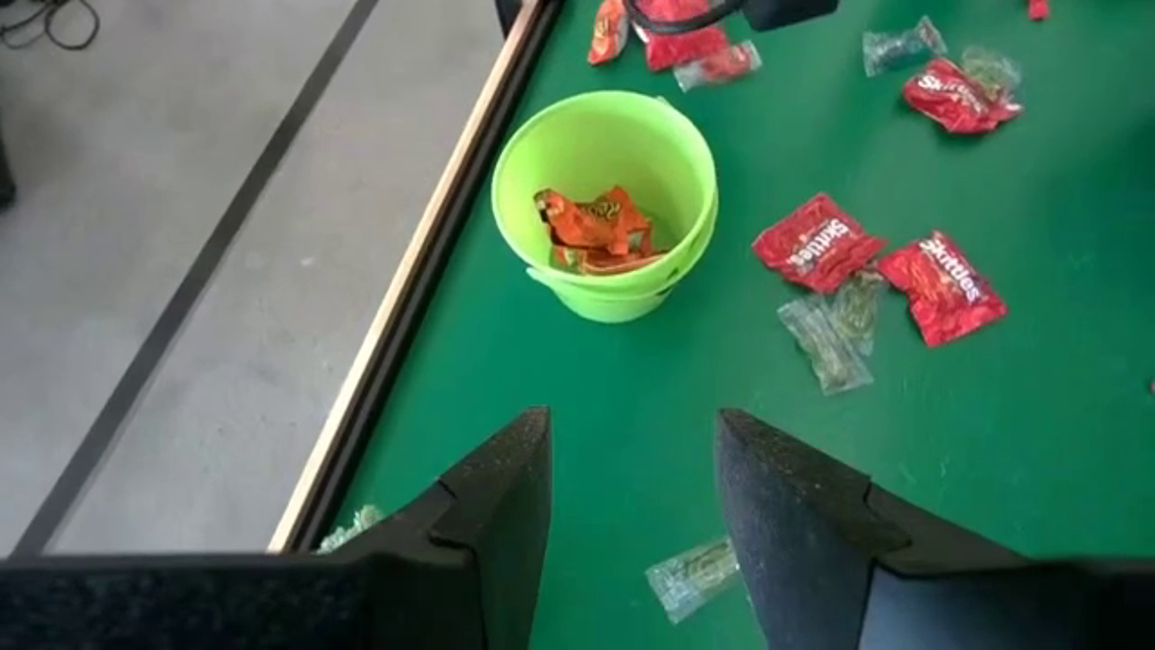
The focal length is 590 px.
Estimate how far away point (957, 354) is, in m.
0.429
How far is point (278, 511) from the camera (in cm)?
131.6
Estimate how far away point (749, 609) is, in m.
0.386
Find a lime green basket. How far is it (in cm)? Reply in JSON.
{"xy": [610, 138], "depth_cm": 43.8}
